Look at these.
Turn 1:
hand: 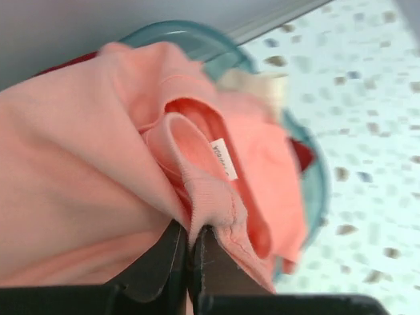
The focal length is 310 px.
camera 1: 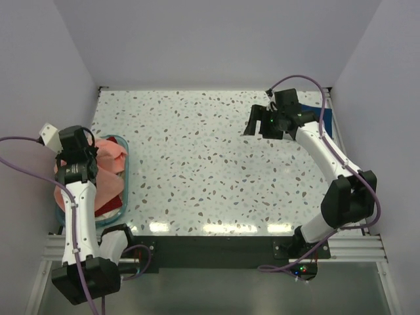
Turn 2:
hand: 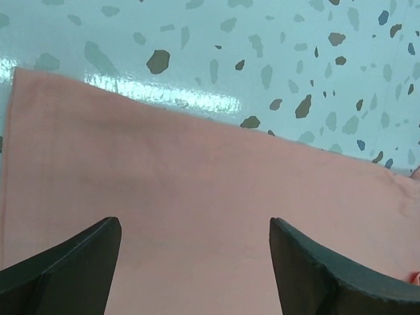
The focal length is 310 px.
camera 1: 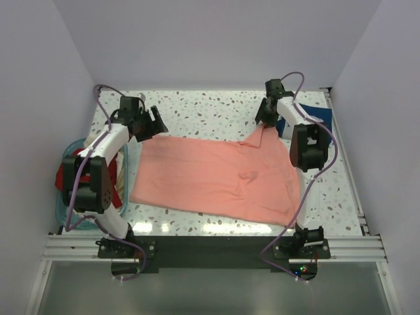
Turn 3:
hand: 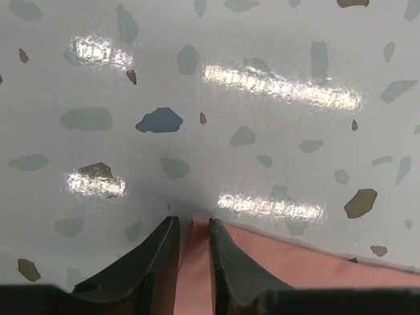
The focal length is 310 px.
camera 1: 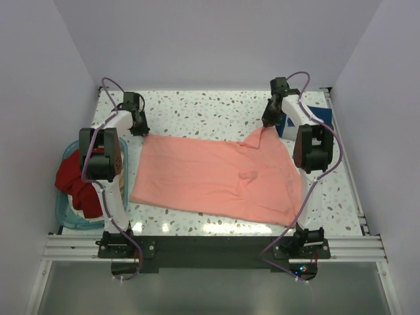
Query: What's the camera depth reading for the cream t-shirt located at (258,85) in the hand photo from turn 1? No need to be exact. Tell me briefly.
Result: Somewhere near 29 centimetres.
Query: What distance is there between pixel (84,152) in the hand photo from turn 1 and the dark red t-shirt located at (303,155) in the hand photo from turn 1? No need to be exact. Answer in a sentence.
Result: My estimate is 22 centimetres.
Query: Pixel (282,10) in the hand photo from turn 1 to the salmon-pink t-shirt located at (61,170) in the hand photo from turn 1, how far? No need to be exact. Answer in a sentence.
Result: My estimate is 40 centimetres.
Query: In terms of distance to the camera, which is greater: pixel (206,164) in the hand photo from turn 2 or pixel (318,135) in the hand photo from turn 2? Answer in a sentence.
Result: Pixel (318,135) in the hand photo from turn 2 is farther.
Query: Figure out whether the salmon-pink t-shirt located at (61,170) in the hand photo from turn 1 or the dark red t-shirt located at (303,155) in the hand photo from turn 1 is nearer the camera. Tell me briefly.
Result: the salmon-pink t-shirt
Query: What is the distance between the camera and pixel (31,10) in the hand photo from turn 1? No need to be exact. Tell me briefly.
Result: Somewhere near 21 centimetres.
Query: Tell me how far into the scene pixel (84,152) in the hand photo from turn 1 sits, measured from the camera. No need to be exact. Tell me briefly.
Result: 14 centimetres, roughly.
